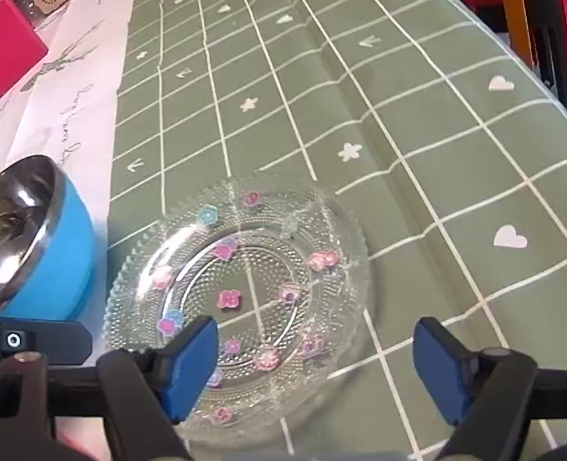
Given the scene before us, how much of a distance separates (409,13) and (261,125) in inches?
5.59

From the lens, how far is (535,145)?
0.231m

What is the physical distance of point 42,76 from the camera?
2.000 feet

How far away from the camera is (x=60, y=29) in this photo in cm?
72.6

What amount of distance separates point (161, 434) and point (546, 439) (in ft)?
0.495

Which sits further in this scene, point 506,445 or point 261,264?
point 261,264

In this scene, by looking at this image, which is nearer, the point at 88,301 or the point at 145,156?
the point at 88,301

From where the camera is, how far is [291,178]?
291 mm

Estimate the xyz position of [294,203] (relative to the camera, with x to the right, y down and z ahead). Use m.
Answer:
(0.006, -0.015, 0.279)

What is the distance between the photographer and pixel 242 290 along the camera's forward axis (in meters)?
0.260

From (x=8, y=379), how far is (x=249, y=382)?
0.159 meters

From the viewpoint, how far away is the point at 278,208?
0.927 ft

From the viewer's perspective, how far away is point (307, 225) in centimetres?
26.5

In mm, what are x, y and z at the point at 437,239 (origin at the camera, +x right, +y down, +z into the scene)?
(72, 5, 226)

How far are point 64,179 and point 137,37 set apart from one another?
0.330 meters

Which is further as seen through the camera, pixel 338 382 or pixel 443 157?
pixel 443 157

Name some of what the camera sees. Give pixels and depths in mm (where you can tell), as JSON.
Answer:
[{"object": "glass plate", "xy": [236, 301]}, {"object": "green checked cloth", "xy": [390, 78], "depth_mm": 303}]

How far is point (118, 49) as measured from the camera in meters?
0.540
